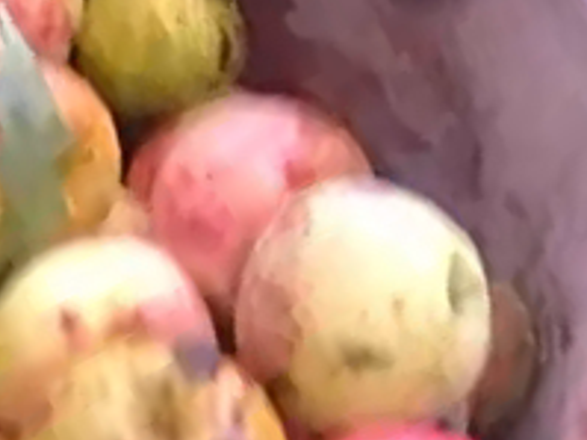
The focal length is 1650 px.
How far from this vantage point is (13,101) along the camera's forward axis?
1.633 feet

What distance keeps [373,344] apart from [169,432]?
0.065 metres

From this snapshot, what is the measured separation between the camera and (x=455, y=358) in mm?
470

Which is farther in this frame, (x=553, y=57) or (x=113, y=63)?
(x=113, y=63)

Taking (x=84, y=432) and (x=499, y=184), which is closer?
(x=84, y=432)

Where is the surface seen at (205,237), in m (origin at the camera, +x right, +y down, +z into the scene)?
(-0.027, 0.006, 0.512)

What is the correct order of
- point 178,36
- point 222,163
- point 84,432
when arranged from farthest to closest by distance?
1. point 178,36
2. point 222,163
3. point 84,432

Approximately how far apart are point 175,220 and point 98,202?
0.025 m

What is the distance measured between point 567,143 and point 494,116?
0.043 meters

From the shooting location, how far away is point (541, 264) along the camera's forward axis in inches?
21.18

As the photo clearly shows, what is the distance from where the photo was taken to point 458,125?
56.3cm

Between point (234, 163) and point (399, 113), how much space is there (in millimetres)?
104

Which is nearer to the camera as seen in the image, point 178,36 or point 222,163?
point 222,163

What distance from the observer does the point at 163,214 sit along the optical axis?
0.526m

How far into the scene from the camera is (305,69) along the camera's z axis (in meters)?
0.634

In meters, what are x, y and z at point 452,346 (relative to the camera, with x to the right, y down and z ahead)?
(0.044, 0.035, 0.466)

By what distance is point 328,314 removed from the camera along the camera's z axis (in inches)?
18.14

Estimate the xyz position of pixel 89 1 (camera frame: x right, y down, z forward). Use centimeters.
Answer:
(-7.1, -7.6, 57.0)

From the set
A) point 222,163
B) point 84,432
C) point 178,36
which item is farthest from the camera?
point 178,36

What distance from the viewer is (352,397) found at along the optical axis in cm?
46.0

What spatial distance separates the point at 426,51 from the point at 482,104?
0.028m

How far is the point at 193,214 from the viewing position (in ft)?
1.686

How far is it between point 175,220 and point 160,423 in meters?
0.105
